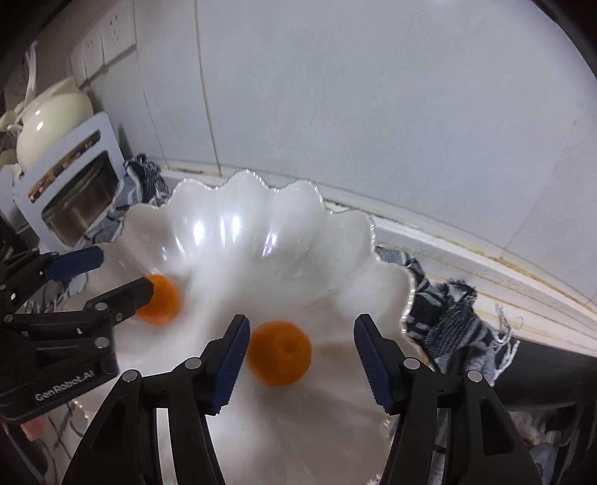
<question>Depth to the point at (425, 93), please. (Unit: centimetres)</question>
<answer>11.6 cm.</answer>
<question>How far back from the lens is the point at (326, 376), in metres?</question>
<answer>It's roughly 0.155 m from the lens.</answer>
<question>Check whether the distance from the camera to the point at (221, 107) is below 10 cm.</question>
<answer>no</answer>
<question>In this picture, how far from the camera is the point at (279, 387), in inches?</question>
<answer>Approximately 6.1 in.</answer>
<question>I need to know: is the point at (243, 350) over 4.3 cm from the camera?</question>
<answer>yes</answer>
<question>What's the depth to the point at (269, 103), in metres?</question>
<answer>Close to 0.168 m.</answer>
